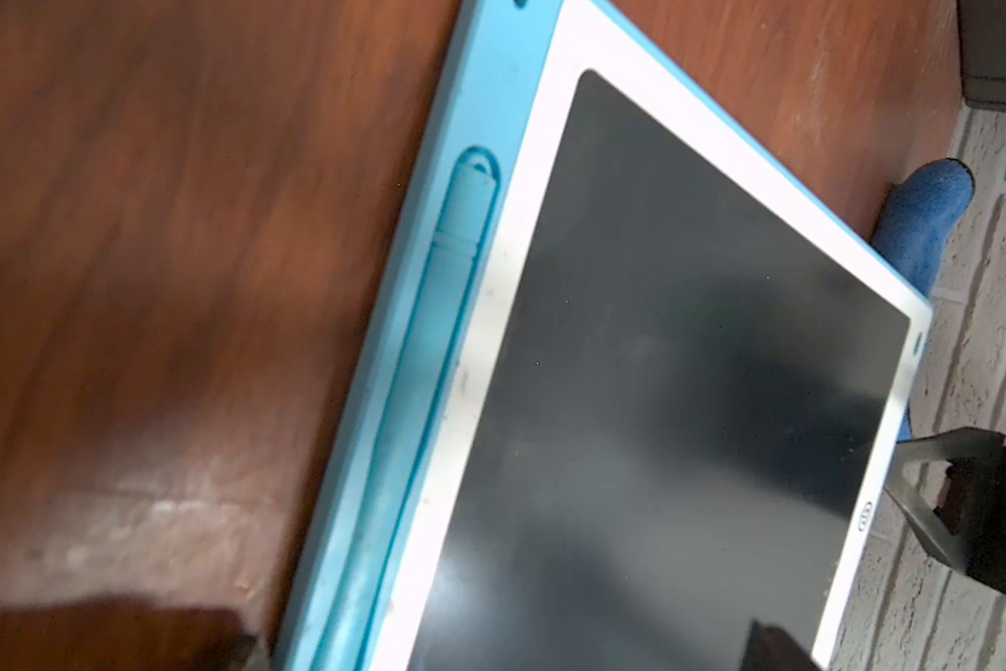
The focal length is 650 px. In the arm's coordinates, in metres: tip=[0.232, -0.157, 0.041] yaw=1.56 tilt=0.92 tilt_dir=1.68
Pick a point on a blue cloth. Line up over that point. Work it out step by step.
Blue cloth: pixel (927, 207)
Going straight down, the gripper lands at: (424, 589)
Error right in the picture ≈ 0.421 m
Error up in the picture ≈ -0.029 m (measured in the arm's xy plane; from this camera angle, the point appears above the landing spot)
Picture right, in the arm's axes = (cos(yaw), sin(yaw)) = (cos(1.56), sin(1.56)) = (0.011, 1.000)
Picture up, in the arm's axes = (-sin(yaw), cos(yaw)) = (-1.000, 0.011)
Move = error right × picture right + error up × picture up = 0.421 × (0.011, 1.000) + (-0.029) × (-1.000, 0.011) = (0.034, 0.421) m
Target = tip + move = (0.232, -0.157) + (0.034, 0.421) = (0.266, 0.264) m
Length of the move = √(0.034² + 0.421²) = 0.422 m
Already lined up (within 0.02 m)? 0.422 ≥ 0.02, so no
